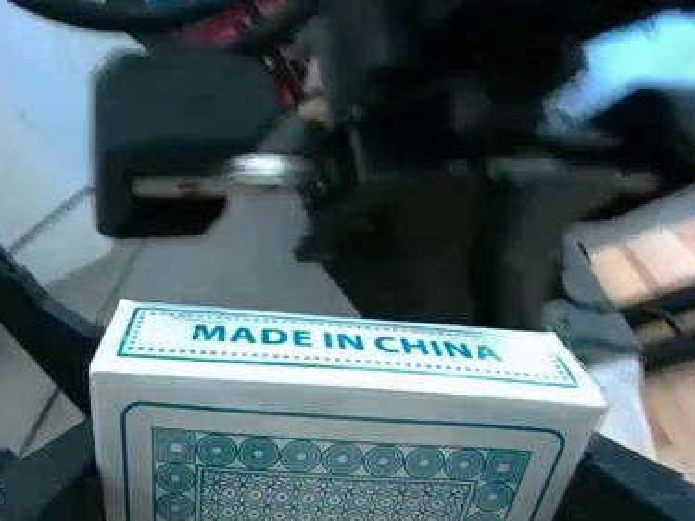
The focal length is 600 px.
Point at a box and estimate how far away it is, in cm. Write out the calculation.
Pixel: (338, 455)
Edge pixels: (104, 482), (551, 511)
Size in pixels = sqrt((551 - 104)**2 + (511 - 482)**2) = 448 px
Actual size ~ 6.4 cm
Depth = focal length * actual size / size in pixels = 600 * 6.4 / 448 = 8.6 cm
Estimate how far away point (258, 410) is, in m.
0.078
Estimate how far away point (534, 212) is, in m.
0.154
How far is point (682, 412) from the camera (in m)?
0.434
